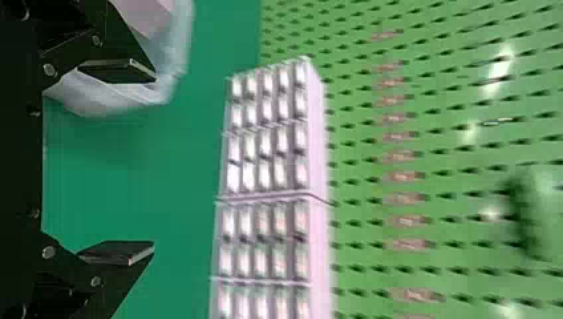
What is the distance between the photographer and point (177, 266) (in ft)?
1.732

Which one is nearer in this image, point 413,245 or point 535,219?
point 535,219

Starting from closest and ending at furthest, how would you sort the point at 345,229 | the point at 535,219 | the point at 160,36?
the point at 160,36 < the point at 535,219 < the point at 345,229

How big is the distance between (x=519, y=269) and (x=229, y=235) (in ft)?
1.850

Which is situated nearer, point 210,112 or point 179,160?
point 179,160

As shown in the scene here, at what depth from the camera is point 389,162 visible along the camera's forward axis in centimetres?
67.7

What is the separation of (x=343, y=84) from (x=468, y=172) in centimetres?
37.6

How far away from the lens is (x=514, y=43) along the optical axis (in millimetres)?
635

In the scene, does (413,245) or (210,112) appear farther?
(210,112)

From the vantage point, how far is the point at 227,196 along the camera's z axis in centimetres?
65.7

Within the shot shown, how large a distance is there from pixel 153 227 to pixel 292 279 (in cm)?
26.7

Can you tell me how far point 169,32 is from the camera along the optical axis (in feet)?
1.324

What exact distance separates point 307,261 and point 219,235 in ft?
0.683

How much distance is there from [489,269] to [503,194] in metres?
0.149

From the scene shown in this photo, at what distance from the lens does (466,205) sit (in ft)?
1.925

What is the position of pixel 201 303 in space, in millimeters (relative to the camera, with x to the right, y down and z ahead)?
(-163, 283, 569)

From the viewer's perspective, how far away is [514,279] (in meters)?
0.522

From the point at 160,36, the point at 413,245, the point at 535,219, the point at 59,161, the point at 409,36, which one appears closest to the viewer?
the point at 59,161

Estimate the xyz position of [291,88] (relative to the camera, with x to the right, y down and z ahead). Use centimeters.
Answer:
(2.0, -17.1, 66.7)

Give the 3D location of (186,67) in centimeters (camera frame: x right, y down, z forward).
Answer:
(-21.0, -20.8, 62.6)

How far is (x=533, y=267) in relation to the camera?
0.516 meters

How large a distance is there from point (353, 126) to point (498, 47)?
36.6 cm

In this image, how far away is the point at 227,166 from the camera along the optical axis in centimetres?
67.9
